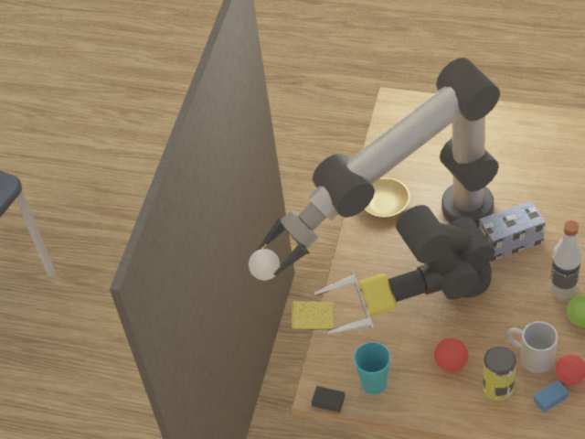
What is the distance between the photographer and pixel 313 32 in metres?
4.775

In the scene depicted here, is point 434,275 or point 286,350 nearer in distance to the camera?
point 434,275

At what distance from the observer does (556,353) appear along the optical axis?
2775mm

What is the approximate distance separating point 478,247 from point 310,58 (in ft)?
6.779

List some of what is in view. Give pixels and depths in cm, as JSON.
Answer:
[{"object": "box", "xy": [514, 230], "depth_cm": 288.9}, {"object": "block", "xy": [328, 399], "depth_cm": 273.2}]

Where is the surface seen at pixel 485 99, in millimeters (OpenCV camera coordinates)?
(405, -252, 2676)

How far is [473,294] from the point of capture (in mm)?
2873

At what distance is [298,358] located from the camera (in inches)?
153.87

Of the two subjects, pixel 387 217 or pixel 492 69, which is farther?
pixel 492 69

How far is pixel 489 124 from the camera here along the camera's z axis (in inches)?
125.74

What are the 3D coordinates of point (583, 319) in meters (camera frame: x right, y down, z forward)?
(0.630, 0.217, 2.767)

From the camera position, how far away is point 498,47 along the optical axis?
4642mm

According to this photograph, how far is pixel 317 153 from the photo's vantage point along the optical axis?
440.9 centimetres

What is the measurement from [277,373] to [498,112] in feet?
3.751

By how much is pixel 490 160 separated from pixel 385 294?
0.392 meters

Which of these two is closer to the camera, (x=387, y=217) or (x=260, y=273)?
(x=260, y=273)

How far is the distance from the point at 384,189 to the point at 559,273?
50.6cm

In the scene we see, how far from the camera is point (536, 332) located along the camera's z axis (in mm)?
2752
